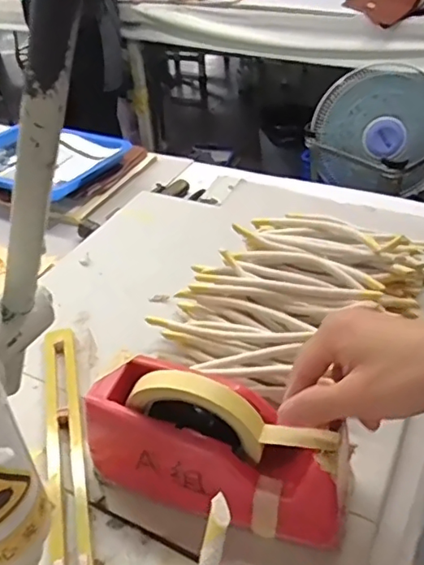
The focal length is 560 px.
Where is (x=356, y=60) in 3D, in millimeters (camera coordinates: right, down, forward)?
(454, -699, 1746)

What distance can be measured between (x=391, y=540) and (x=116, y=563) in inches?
8.68

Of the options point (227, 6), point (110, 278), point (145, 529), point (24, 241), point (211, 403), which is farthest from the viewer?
point (227, 6)

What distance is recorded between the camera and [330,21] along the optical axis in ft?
5.604

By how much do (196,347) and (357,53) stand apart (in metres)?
1.462

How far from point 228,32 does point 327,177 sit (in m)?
0.643

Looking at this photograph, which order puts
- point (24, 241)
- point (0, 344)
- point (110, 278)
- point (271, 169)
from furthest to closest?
point (271, 169)
point (110, 278)
point (0, 344)
point (24, 241)

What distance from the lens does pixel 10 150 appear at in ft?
3.286

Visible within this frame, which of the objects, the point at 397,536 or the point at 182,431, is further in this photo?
the point at 397,536

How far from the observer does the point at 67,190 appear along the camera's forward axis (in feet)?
2.934

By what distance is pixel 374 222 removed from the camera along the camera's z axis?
0.797 m

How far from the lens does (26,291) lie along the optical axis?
305mm

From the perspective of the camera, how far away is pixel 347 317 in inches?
14.68

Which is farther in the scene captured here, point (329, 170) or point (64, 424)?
point (329, 170)

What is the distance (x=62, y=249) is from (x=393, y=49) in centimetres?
130.2

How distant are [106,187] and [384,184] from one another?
96.0 cm

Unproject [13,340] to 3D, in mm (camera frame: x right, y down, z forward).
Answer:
(-112, 33, 314)

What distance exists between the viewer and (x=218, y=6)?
1830 mm

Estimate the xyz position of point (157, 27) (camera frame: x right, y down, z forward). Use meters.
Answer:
(-0.191, -0.904, 1.944)

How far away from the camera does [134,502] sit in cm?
45.8

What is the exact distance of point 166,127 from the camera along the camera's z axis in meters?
2.272

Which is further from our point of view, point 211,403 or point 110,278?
point 110,278

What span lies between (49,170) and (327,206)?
2.052 feet
